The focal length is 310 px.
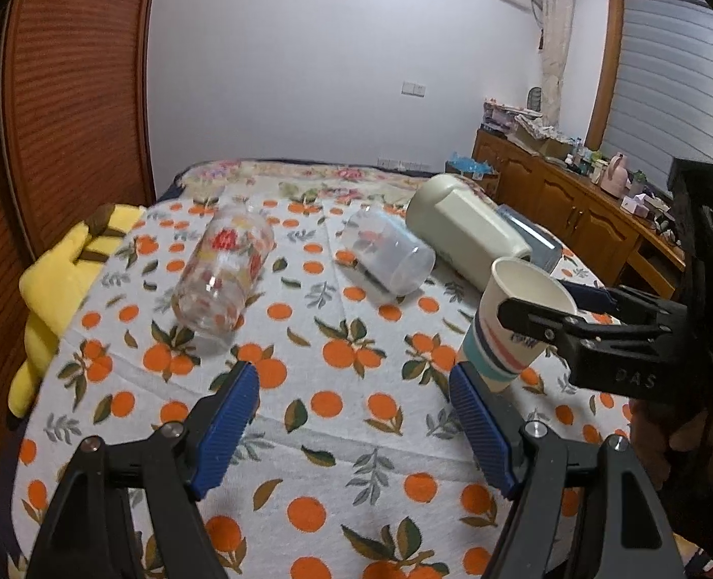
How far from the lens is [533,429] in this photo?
69 mm

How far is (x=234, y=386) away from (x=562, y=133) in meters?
2.368

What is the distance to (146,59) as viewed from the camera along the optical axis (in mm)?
738

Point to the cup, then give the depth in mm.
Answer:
[490, 337], 183 mm

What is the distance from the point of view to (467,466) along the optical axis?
16.9 centimetres

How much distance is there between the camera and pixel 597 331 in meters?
0.112

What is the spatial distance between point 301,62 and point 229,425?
2.168 meters

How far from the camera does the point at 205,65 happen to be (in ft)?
4.779

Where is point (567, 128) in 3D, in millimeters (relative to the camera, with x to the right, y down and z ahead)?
(1511, -1136, 1627)

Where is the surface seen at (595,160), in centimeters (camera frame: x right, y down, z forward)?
(149.7, -79.4, 139.7)

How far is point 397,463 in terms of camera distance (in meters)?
0.168

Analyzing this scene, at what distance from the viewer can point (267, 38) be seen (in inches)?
56.86

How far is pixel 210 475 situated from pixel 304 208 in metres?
0.386

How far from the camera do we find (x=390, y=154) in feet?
7.106

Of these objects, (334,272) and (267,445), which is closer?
(267,445)

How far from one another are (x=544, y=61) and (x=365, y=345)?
2507 millimetres

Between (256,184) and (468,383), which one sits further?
(256,184)
